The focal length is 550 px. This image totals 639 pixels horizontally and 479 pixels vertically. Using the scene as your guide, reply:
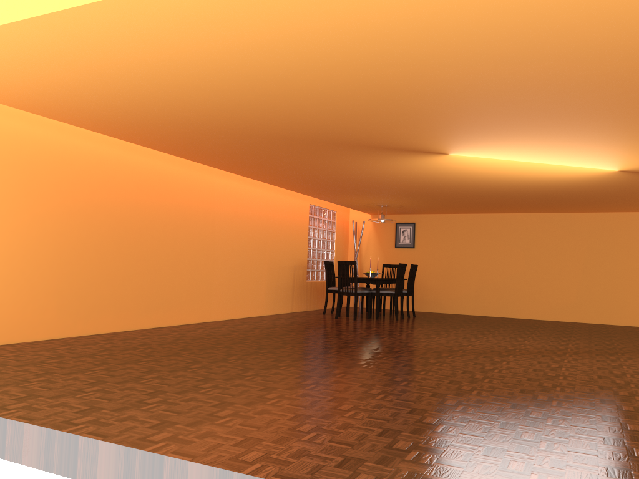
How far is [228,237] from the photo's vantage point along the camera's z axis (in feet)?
22.6

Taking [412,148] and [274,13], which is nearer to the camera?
[274,13]

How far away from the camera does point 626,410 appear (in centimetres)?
288

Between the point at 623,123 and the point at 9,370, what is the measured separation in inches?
164

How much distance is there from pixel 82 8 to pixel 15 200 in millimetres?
2550

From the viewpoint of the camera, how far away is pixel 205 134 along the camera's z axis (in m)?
4.43

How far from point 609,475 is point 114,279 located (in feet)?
14.7

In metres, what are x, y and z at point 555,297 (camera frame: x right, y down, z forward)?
(3.73, 0.92, 8.75)

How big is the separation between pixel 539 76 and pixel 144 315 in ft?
14.1

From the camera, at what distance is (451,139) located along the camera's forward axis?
429cm

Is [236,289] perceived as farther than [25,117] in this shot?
Yes

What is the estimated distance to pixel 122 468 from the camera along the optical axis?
79.2 inches

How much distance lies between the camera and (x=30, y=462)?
2225mm

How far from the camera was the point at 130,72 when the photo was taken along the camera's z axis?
120 inches

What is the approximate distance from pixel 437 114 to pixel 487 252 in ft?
19.9

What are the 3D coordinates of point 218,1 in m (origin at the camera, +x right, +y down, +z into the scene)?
(-0.40, -0.94, 2.19)

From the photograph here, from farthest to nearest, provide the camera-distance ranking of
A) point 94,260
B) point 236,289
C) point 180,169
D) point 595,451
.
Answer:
1. point 236,289
2. point 180,169
3. point 94,260
4. point 595,451

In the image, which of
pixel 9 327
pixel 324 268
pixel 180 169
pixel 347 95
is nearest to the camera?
pixel 347 95

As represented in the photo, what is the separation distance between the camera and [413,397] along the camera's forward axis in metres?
2.98

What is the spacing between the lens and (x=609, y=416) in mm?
2732

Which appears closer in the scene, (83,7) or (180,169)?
(83,7)

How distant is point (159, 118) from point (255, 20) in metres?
1.88

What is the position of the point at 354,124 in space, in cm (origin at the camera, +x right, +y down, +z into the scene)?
(25, -82, 395)
